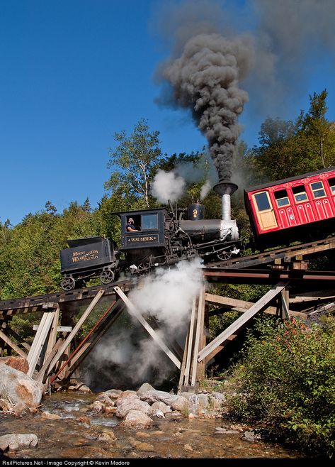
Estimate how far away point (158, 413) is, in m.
9.090
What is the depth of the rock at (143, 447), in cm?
703.9
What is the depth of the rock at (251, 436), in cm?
719.5
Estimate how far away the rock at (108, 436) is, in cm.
759.0
